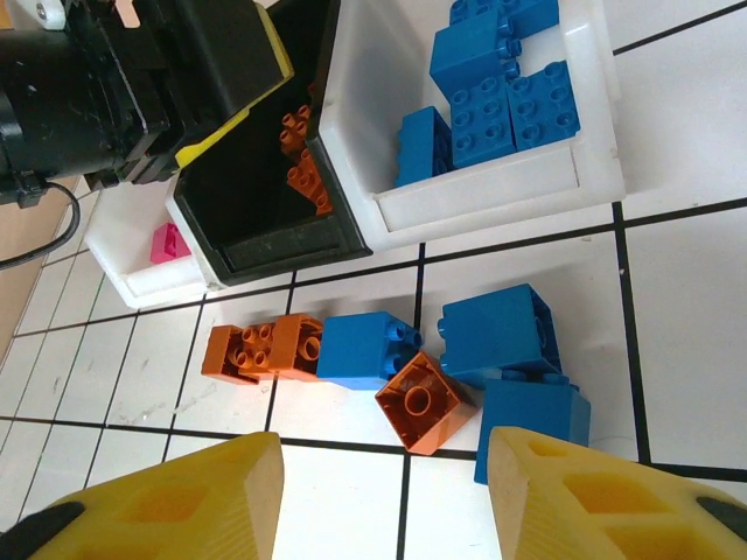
Which lies at a greater distance from the gripper's fingertips, the pink lego at (169, 245) or the blue brick at (367, 347)? Answer: the pink lego
On screen, must the pink lego at (169, 245) move down or up to reach the orange brick at (426, 405)? Answer: down
What depth direction, closer to the camera or farther from it, takes the orange brick at (426, 405) to the pink lego at (169, 245)? Answer: farther
To open up space between the gripper and the orange brick at (426, 405), which way should the gripper move sideways? Answer: left
